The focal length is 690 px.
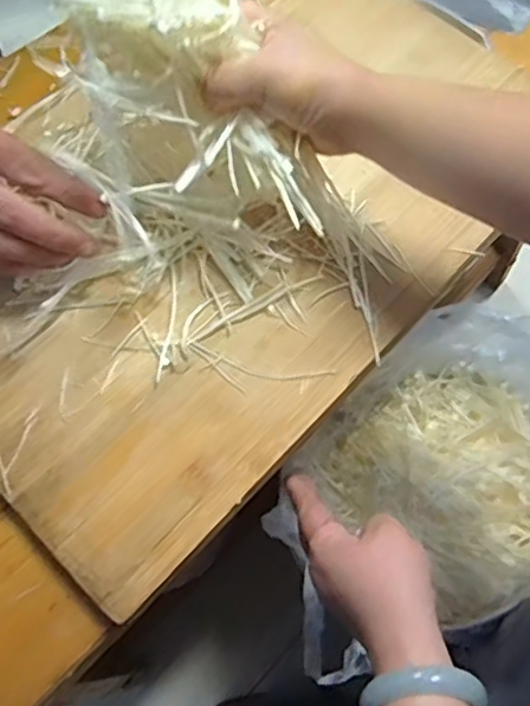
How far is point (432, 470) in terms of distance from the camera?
0.588 meters

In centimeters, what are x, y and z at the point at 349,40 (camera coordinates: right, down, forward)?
(7.1, -26.1, 54.7)

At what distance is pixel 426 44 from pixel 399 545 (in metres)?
0.394

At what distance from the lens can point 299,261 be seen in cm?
47.1

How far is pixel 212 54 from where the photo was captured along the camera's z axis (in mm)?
389

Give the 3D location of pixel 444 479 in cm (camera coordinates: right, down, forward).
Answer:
(15.5, 10.7, 58.4)

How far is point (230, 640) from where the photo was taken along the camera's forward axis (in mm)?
839

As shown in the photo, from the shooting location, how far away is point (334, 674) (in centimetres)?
61.4

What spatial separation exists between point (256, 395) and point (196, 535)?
0.088m

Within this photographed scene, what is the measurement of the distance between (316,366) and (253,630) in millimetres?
503

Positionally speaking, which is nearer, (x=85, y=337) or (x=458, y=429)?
(x=85, y=337)

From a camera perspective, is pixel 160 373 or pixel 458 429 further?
pixel 458 429

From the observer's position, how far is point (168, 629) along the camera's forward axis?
82.2 cm

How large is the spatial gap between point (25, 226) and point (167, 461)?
161 mm

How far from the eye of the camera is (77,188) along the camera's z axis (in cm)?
43.4

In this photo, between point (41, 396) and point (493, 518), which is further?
point (493, 518)

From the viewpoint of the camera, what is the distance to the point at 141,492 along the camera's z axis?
43.4cm

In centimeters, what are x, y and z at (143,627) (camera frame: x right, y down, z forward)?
(-12.3, 29.3, 81.3)

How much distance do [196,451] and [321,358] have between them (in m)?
0.094

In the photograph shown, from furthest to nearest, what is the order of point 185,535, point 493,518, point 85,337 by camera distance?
point 493,518 > point 85,337 > point 185,535

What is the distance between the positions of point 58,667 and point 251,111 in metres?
0.331

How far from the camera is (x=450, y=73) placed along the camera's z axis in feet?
1.739

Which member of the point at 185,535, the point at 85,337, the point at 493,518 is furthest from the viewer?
the point at 493,518
